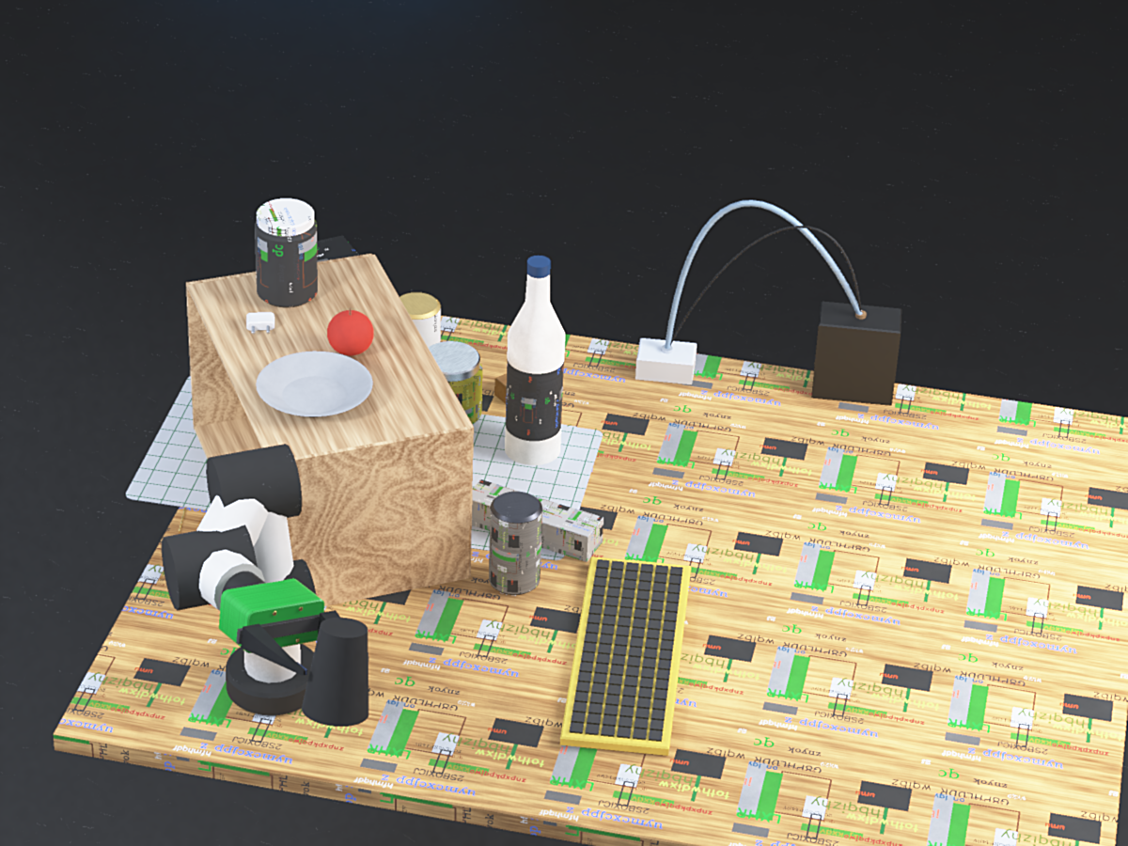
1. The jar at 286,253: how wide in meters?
approximately 0.08 m
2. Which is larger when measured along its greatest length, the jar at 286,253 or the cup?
the jar
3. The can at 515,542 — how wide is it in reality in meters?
approximately 0.06 m
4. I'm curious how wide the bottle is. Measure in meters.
approximately 0.07 m
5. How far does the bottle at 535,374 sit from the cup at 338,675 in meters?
approximately 0.81 m
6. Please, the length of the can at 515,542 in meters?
approximately 0.13 m
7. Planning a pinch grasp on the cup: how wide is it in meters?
approximately 0.06 m
